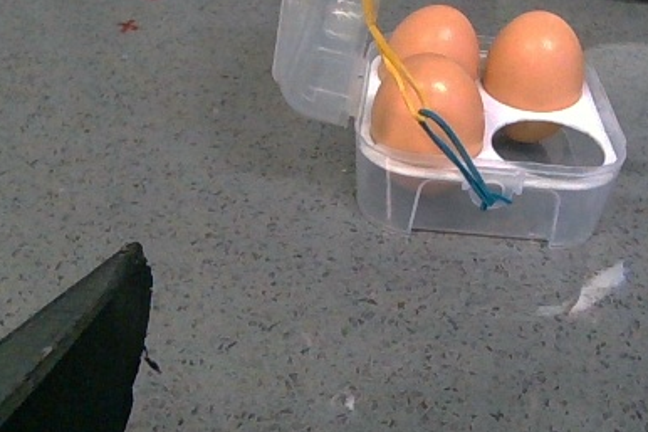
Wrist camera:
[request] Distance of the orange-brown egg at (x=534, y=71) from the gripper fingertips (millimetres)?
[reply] I'd put it at 178 millimetres.
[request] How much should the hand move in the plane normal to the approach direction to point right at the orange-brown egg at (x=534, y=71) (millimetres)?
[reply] Go 59 millimetres right and 44 millimetres down.
